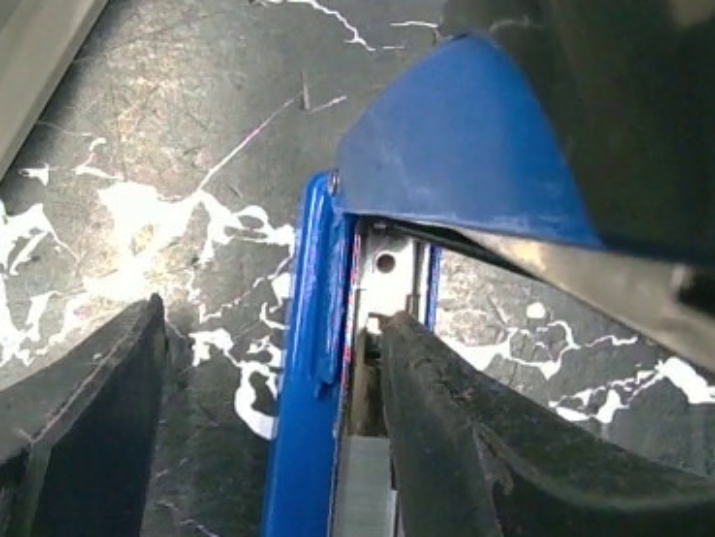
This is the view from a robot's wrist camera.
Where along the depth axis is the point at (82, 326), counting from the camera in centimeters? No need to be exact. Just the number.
17

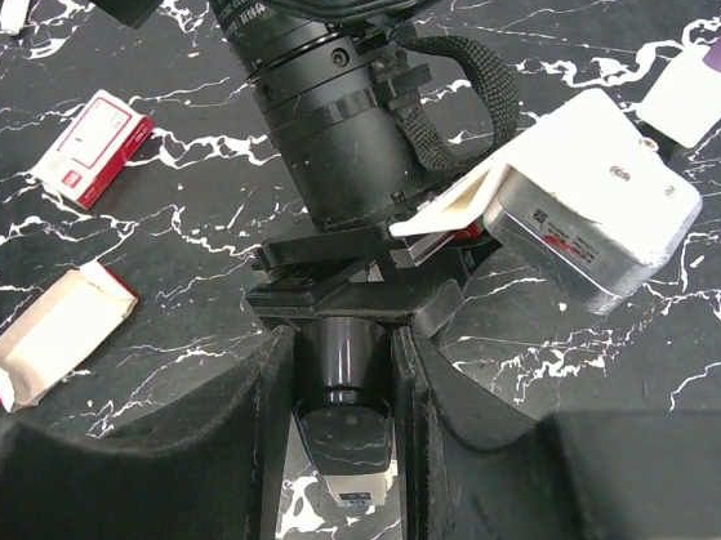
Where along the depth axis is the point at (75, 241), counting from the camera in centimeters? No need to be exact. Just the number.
31

